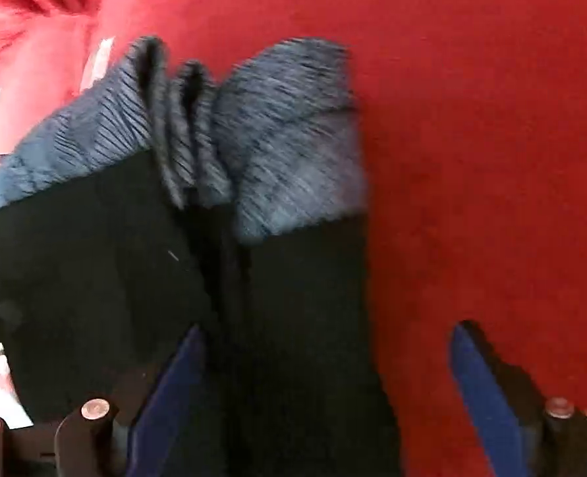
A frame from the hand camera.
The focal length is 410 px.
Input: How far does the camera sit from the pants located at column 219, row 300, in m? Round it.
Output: 0.12 m.
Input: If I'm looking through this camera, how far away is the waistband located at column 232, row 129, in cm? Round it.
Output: 11 cm.
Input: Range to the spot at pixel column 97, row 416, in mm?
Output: 70 mm.
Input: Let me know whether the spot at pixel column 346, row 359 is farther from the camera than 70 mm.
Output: Yes.
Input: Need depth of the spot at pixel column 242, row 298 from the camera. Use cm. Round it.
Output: 11 cm.
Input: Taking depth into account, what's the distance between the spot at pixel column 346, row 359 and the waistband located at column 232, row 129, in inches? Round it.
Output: 3 in.
